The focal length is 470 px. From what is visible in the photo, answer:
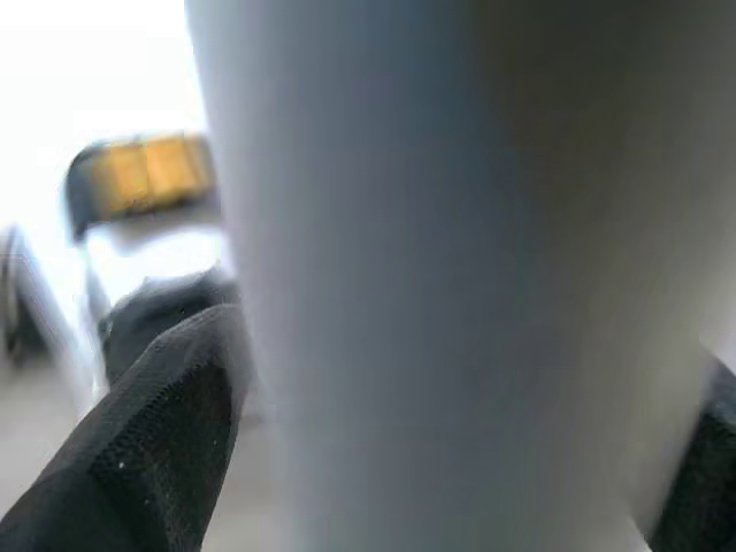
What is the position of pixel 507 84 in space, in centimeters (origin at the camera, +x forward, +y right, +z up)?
(3.7, 1.1, 1.5)

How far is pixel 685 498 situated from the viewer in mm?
64

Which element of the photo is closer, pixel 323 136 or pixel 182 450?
pixel 323 136

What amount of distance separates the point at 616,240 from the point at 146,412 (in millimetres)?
59

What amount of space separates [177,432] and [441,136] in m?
0.055

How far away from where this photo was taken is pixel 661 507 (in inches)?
2.55

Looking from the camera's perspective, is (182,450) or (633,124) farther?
(182,450)

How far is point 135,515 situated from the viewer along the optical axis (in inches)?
2.33

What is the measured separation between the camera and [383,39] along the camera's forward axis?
3.8 cm

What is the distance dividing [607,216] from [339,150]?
0.026m

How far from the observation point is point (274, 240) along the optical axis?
5.4 centimetres

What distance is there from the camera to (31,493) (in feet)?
0.169

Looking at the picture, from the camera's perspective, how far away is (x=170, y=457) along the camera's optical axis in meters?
0.064

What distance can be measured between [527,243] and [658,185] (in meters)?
0.013

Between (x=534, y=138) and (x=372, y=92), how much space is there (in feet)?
0.047

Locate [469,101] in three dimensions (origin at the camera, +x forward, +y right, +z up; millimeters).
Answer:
(38, 8, 14)

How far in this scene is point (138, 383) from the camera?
0.064 m

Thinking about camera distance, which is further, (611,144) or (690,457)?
(690,457)

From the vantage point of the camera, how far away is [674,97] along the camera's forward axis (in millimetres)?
37

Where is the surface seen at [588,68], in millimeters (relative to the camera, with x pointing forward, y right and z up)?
(35, 16, 16)
